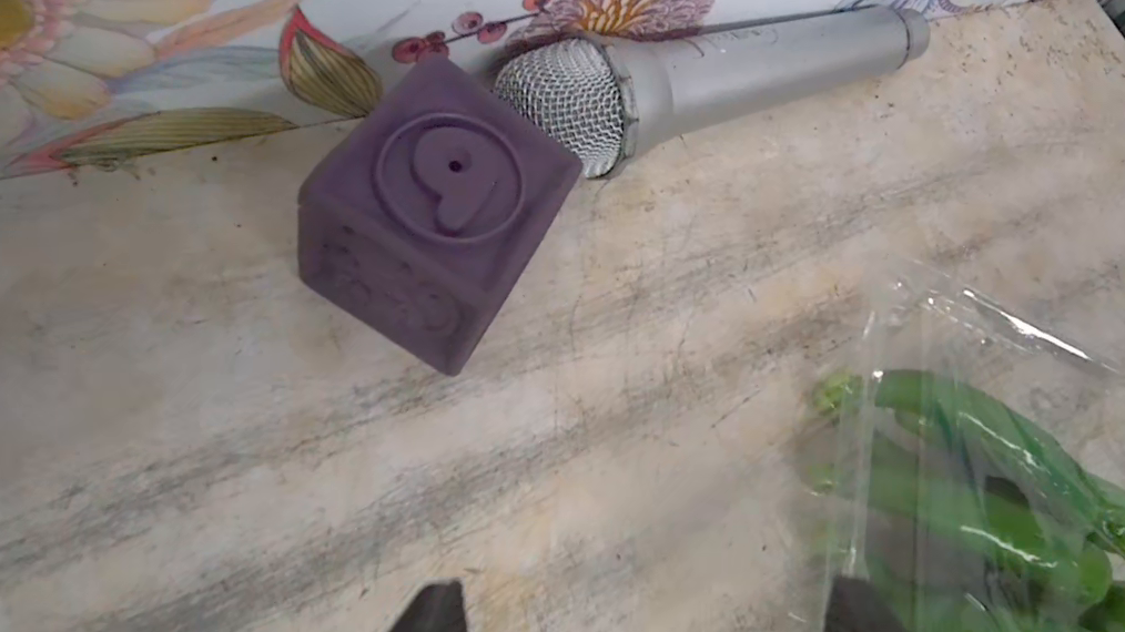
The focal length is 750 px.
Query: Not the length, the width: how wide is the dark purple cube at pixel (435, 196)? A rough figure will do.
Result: 55 mm
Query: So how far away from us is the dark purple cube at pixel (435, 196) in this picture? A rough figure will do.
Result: 196 mm
